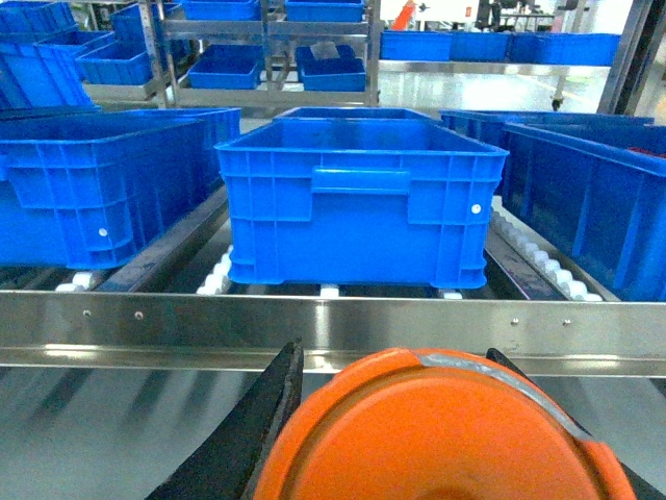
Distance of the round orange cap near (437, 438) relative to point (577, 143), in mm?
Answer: roughly 658 mm
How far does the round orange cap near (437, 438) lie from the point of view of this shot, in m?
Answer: roughly 0.063 m
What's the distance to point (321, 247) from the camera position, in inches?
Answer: roughly 19.1 in
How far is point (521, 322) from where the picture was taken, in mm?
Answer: roughly 442 mm
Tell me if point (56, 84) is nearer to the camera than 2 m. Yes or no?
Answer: yes
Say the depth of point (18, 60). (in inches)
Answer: roughly 39.7 in
